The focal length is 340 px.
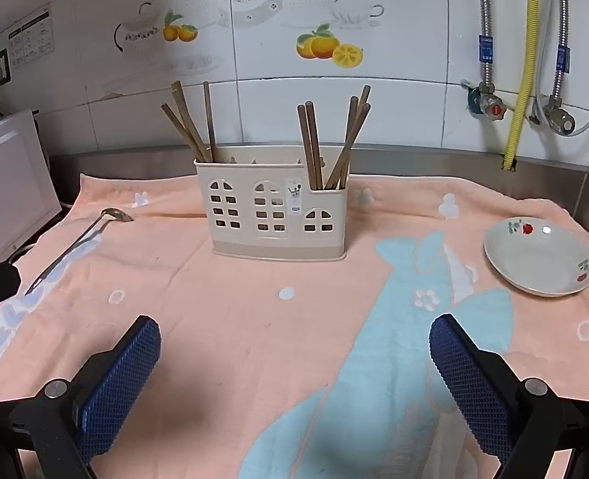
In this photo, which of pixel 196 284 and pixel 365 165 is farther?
pixel 365 165

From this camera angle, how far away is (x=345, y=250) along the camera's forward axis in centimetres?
47.7

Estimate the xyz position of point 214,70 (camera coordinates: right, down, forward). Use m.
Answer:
(-0.130, -0.272, 0.484)

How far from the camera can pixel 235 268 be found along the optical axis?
1.495 ft

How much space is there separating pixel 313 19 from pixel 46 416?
521 millimetres

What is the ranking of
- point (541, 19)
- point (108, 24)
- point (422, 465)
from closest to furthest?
point (422, 465) → point (541, 19) → point (108, 24)

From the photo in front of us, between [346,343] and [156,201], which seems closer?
[346,343]

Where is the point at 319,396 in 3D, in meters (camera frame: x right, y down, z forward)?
(0.024, 0.148, 0.290)

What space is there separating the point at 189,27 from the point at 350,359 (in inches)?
20.85

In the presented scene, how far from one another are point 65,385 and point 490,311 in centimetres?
41.8

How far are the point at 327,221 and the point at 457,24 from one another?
35.9cm

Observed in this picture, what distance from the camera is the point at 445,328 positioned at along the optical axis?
0.101m

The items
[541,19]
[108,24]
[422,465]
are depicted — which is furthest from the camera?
[108,24]

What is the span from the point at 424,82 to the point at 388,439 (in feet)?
1.542

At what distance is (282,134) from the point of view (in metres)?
0.531

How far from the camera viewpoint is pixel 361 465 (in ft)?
0.747

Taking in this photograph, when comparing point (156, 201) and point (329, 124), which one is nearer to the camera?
point (329, 124)

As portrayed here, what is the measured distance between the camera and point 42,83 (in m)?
0.523

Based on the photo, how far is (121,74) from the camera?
0.502m

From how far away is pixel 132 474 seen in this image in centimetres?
21.5

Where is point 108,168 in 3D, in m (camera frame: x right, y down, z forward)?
(-0.376, -0.139, 0.592)

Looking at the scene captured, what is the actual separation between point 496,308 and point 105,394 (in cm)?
41.8

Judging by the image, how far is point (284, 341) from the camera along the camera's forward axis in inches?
13.75
